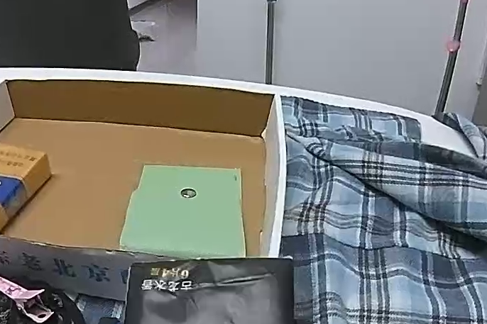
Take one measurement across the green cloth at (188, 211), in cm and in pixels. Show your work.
True size ≈ 6.9 cm
Opposite edges: (128, 209), (241, 214)
Size in pixels = sqrt((241 - 128)^2 + (214 - 209)^2) = 113 px
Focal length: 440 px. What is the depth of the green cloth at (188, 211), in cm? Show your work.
Depth = focal length * true size / size in pixels = 440 * 6.9 / 113 = 26.9 cm
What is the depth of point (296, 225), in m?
0.27
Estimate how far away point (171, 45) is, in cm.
284.3
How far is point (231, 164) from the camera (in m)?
0.32
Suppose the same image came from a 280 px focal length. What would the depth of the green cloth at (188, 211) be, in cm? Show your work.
Depth = focal length * true size / size in pixels = 280 * 6.9 / 113 = 17.1 cm
